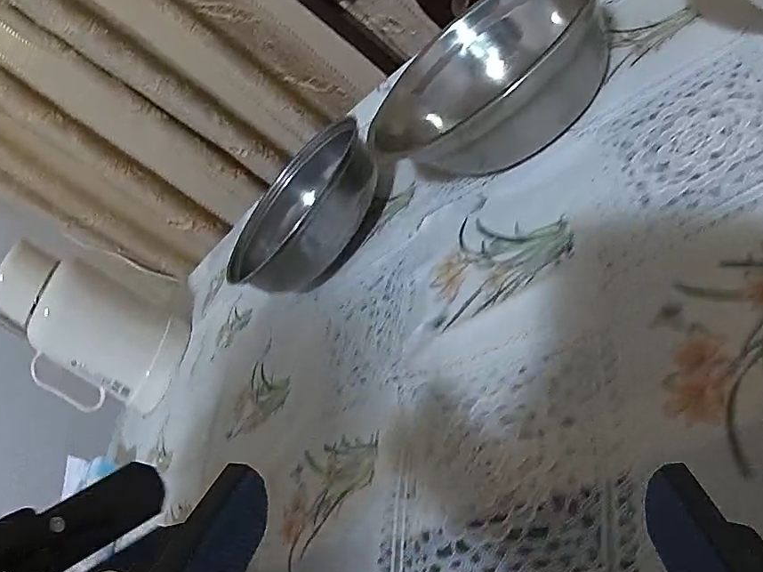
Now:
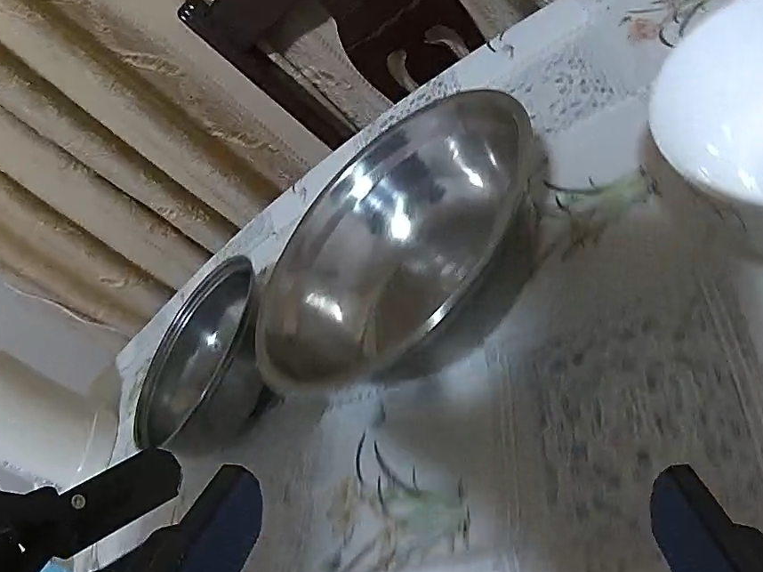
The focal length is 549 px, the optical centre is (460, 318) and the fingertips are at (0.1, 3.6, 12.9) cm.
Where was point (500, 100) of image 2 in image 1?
out of view
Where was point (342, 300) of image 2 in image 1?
[445, 118]
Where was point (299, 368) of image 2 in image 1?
[412, 144]
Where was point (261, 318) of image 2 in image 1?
[371, 137]
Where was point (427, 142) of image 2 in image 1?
[516, 3]
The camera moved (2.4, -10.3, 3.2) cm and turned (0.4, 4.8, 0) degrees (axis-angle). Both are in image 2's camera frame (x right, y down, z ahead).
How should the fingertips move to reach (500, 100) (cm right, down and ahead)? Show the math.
Match in image 1: out of view, so can't triangulate
Depth by eye ≈ 22.3 cm
Right of the camera ≈ 1.7 cm
Down from the camera ≈ -9.5 cm
Offset = (right, down, depth) - fingertips = (1.7, -9.5, 22.3) - (0.1, 3.6, 12.9) = (1.6, -13.1, 9.4) cm
If I closed now, would that point be between the fingertips? no
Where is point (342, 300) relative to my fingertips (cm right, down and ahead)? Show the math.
Match in image 1: (445, 118)
Lens distortion: small
With the camera's turn undone = (445, 118) rotated by (-0.4, -4.8, 0) degrees = (399, 121)
Disparity in y = 121 - 300 = -179 px
Pixels from centre = 121 - 318 = -197 px
Depth = (focal length · move down - pixels from centre · move ahead) / disparity = (549 · (-10.3) - (-197) · 3.2) / (-179) = (-5654.7 - (-630.4)) / (-179) = -5024.3 / (-179) = 28.1 cm
Right of the camera = (x - centre x) · depth / focal length = (342 - 460) · 28.1 / 549 = -6.0 cm
Down from the camera = (y - centre y) · depth / focal length = (300 - 318) · 28.1 / 549 = -0.9 cm
Offset = (right, down, depth) - fingertips = (-6.0, -0.9, 28.1) - (0.1, 3.6, 12.9) = (-6.1, -4.5, 15.2) cm
If I closed now, would that point be between the fingertips? no
